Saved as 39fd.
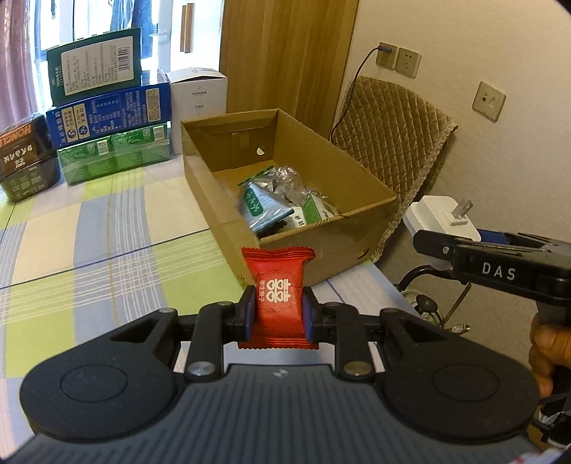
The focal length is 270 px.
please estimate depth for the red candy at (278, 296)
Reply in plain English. Roughly 13.9 cm from the viewpoint.
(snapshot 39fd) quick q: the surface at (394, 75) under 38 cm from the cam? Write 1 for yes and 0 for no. 0
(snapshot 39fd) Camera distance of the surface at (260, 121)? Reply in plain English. 51.6 cm from the camera.
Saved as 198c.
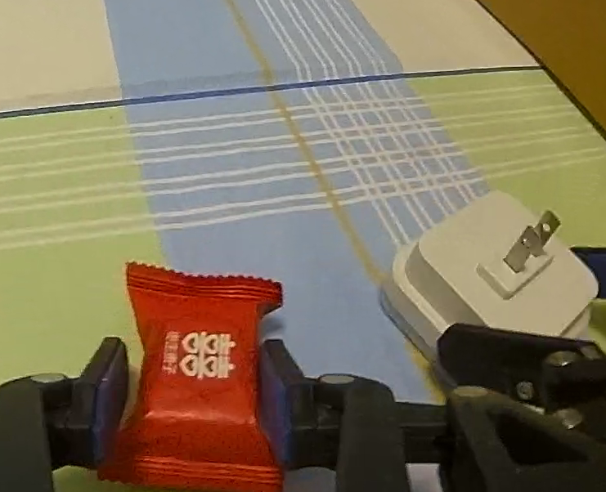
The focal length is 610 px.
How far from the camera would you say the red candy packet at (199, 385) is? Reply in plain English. It's 14.1 cm away.
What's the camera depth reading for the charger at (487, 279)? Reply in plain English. 18.5 cm, roughly.
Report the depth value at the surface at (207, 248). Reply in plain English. 21.1 cm, roughly.
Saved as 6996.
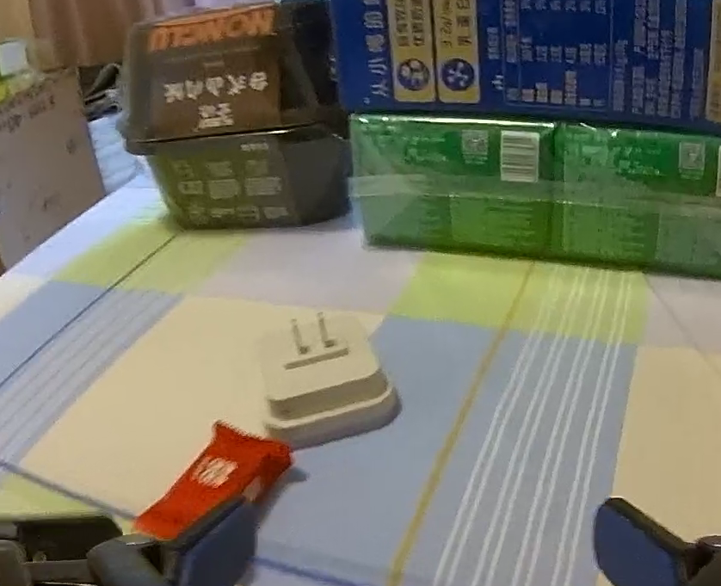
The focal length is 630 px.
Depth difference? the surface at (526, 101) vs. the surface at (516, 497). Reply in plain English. by 11.2 cm
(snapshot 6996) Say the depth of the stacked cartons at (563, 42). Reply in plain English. Approximately 33.5 cm.
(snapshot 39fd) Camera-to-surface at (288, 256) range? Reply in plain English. It's 15.5 cm away.
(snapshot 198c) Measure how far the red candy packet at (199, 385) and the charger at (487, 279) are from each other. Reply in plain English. Around 9.5 cm, point to point.
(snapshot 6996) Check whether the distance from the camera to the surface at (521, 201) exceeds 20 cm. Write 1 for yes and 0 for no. 1
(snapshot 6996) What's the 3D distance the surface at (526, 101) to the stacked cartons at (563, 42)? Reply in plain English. About 4.3 cm apart.
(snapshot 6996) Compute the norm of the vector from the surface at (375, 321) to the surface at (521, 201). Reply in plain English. Looks like 11.6 cm.
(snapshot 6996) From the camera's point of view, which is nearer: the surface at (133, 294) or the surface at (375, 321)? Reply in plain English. The surface at (375, 321), by the look of it.
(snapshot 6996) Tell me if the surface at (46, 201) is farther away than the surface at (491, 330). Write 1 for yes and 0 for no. 1
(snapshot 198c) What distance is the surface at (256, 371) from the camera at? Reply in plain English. Roughly 14.8 cm.
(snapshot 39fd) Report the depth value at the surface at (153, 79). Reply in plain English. 46.6 cm from the camera.
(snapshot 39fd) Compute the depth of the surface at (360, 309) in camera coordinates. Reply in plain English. Close to 34.9 cm.
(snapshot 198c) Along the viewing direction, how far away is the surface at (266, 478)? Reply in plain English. About 14.0 cm from the camera.
